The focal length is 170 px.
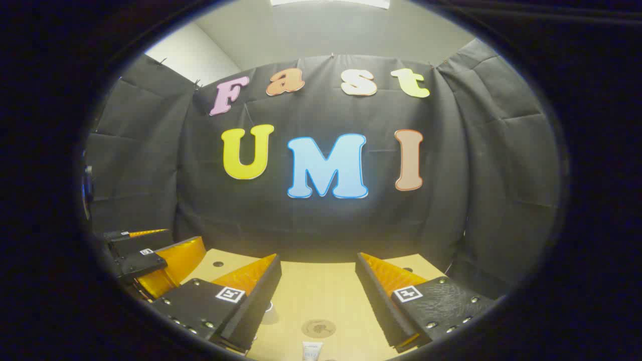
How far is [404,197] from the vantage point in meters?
0.663

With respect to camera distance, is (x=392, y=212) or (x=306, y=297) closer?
(x=306, y=297)

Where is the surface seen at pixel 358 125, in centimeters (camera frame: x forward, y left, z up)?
(68.0, -17.2, 30.6)

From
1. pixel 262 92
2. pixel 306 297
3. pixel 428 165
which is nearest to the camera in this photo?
pixel 306 297

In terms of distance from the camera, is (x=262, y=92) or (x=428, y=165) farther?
(x=262, y=92)

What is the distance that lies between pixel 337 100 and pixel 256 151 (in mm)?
486

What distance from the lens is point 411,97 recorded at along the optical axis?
2.139 ft

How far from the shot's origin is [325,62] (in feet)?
2.251

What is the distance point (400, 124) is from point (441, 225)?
1.945ft

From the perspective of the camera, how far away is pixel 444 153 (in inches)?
24.12

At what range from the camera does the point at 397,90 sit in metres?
0.658

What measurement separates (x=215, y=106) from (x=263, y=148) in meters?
0.512

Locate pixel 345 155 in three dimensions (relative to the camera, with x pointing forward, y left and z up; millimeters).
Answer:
(683, -106, 142)

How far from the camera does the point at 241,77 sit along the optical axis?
72.3 centimetres

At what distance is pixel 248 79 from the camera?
72.1cm

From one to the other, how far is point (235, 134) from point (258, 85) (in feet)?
1.185

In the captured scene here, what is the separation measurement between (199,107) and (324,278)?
50.82 inches

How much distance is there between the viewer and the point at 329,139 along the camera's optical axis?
2.262ft

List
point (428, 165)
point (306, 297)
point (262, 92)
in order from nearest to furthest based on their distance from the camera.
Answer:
point (306, 297) < point (428, 165) < point (262, 92)

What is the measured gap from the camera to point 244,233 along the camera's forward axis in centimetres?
69.7

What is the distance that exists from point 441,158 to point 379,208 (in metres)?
0.430

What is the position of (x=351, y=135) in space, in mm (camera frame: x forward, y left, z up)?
(682, -137, 250)
